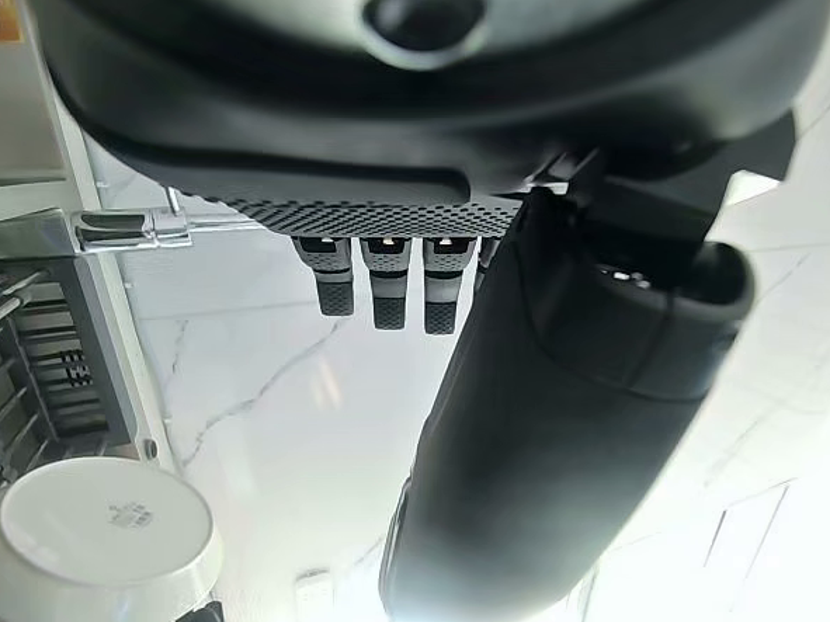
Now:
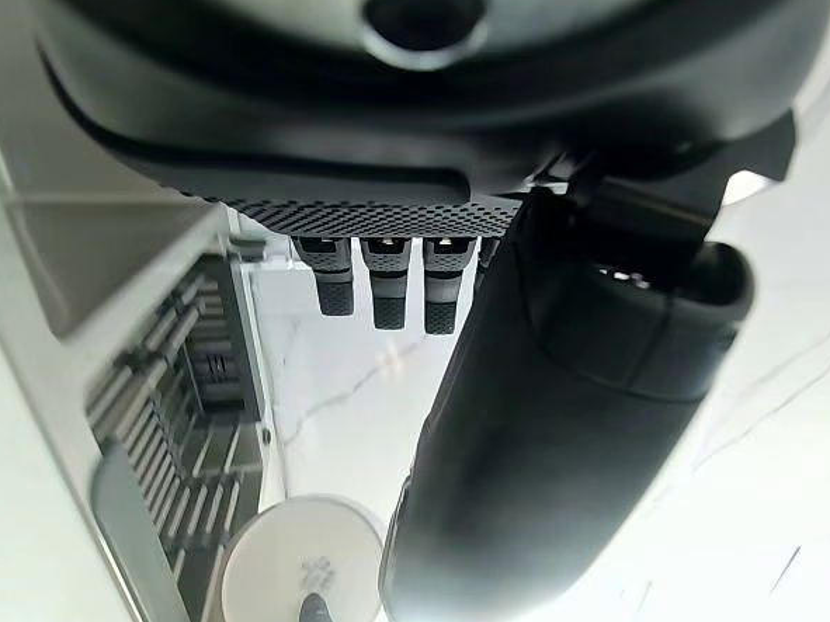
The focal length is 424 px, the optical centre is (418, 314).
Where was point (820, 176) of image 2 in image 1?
hidden
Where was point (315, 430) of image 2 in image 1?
[219, 446]
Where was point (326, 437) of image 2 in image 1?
[233, 453]
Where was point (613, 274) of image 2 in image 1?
on the gripper
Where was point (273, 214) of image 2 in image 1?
on the gripper
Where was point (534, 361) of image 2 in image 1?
on the gripper
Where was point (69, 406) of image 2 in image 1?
out of view
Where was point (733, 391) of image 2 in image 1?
hidden
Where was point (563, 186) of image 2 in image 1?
on the gripper
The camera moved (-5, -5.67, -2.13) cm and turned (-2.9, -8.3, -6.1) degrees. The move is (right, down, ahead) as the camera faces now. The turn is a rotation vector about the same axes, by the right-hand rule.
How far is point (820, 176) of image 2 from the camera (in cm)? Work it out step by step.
In image 1: hidden, so can't triangulate
Depth: about 61.1 cm
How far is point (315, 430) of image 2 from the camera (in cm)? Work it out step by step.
In image 1: (219, 446)
Lens distortion: small
Without the rotation = (219, 446) rotated by (2.9, 8.3, 6.1) degrees = (281, 399)
Shift in x = 281 - 315 = -34 px
Pixels from centre = 281 - 418 = -137 px
Depth = (focal length * move right - pixels from centre * move ahead) / shift = (424 * (-5) - (-137) * (-2.13)) / (-34) = (-2120 - 291.81) / (-34) = -2411.81 / (-34) = 70.9 cm
